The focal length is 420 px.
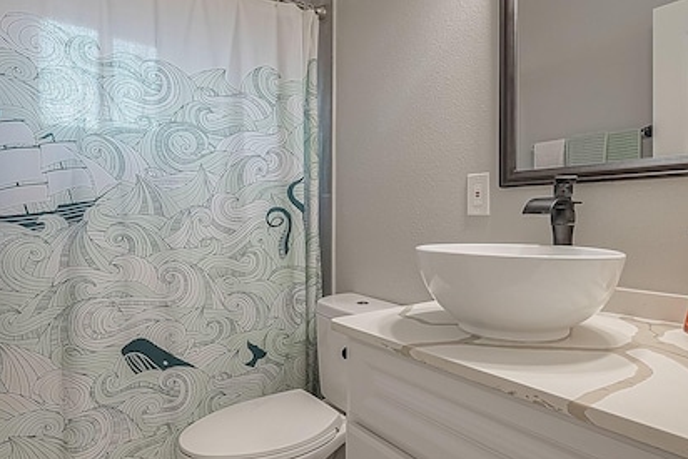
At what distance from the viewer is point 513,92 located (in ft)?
3.46

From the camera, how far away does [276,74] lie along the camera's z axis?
1672 mm

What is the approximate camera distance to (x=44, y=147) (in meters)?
1.28

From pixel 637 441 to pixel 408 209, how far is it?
1.02 m

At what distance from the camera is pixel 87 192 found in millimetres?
1339

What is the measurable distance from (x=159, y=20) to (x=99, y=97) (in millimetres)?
349

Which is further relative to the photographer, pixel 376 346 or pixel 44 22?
pixel 44 22

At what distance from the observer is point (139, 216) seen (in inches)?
56.0

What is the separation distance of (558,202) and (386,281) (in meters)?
0.79

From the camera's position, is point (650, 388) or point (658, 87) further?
point (658, 87)

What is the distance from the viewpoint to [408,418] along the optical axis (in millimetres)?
677

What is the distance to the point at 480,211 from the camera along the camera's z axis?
1157 millimetres

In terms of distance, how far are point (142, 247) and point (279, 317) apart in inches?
22.6

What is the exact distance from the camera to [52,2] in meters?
1.29

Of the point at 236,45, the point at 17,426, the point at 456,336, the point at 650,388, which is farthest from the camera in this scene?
the point at 236,45

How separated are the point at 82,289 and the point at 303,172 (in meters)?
0.86

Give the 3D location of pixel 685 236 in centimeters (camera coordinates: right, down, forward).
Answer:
(66, 1, 78)

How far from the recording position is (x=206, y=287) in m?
1.54

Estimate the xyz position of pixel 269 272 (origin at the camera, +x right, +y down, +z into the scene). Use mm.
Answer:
(-289, 169, 1664)

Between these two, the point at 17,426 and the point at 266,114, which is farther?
the point at 266,114

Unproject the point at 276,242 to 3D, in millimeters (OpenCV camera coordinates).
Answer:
(-264, 51, 1675)

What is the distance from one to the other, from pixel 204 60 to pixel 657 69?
4.54 feet

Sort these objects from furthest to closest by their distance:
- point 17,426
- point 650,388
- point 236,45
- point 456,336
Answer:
point 236,45 → point 17,426 → point 456,336 → point 650,388
